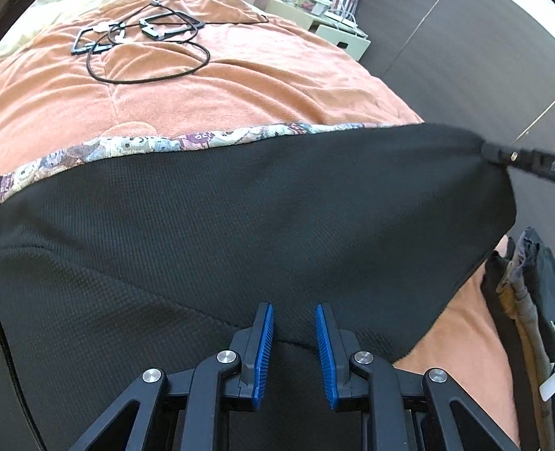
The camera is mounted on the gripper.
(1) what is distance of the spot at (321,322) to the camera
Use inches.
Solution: 3.8 in.
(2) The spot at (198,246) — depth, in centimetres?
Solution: 13.5 cm.
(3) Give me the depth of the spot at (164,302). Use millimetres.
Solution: 112 mm.
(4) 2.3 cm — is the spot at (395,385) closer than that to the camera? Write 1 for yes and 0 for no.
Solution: 0
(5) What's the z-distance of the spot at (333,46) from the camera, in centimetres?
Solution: 41.3 cm.
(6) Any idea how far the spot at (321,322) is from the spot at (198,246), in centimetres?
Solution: 7.9 cm.
